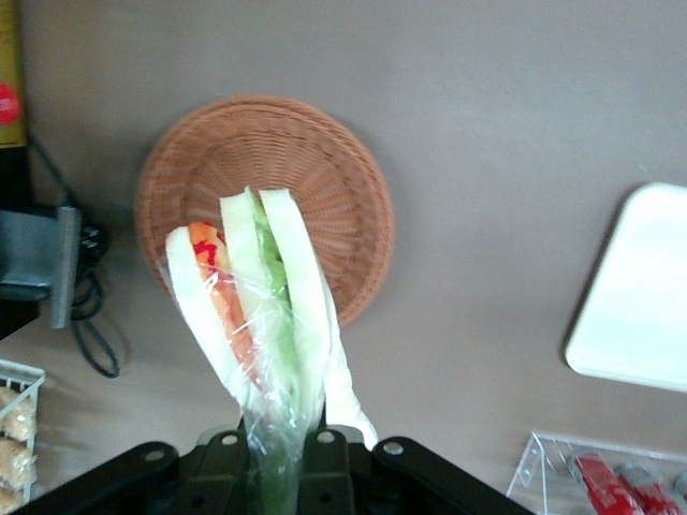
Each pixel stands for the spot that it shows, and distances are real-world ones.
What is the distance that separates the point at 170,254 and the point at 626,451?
73.9cm

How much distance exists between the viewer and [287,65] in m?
0.46

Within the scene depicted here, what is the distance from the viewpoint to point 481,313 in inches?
21.91

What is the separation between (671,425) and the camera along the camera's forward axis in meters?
0.61

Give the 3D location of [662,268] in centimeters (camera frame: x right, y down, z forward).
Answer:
(40.2, 0.7, 52.5)

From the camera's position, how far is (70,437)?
2.125 feet

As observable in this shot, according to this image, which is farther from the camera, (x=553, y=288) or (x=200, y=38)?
(x=553, y=288)

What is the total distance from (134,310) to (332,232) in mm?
299

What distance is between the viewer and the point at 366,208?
1.586ft

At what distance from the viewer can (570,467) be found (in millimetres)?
629

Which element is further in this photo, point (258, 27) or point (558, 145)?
point (558, 145)

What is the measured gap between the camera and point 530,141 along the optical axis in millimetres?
482

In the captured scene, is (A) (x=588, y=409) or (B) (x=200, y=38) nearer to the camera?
(B) (x=200, y=38)

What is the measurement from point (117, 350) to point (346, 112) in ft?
1.50

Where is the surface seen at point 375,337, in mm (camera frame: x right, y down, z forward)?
(40, 102, 573)

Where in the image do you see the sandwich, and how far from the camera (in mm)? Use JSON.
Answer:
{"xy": [259, 306], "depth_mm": 138}

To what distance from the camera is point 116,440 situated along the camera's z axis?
2.121 feet

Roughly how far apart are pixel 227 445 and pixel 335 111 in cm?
42.8
